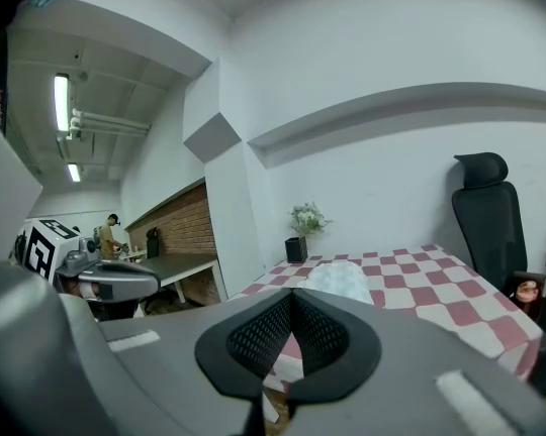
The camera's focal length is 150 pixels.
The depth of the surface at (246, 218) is 34.4 inches.
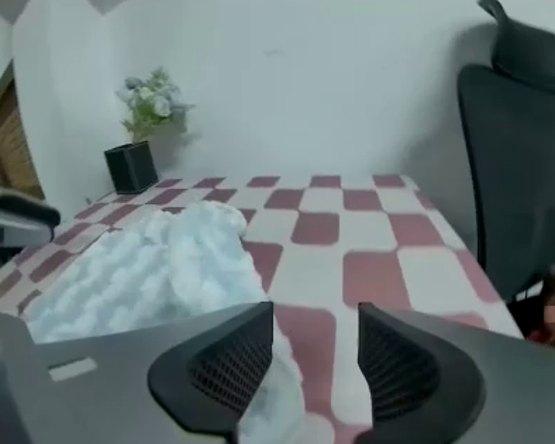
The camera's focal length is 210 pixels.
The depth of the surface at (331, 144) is 18.8 inches.
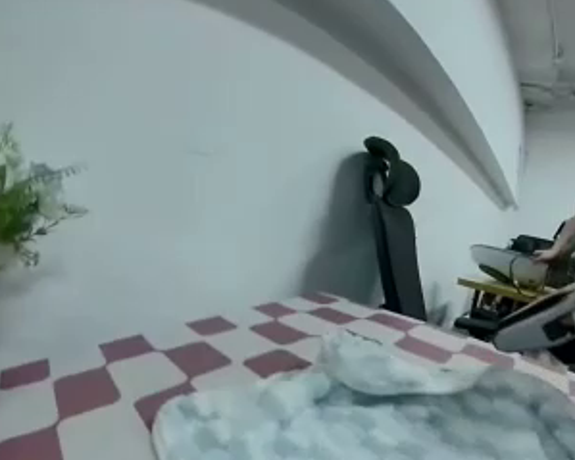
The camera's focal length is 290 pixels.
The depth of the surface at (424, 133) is 48.9 inches.
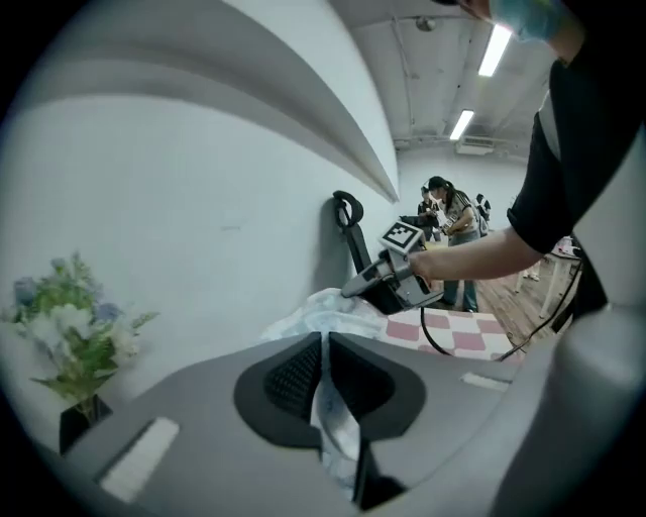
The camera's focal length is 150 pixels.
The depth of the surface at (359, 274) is 11.4 inches.
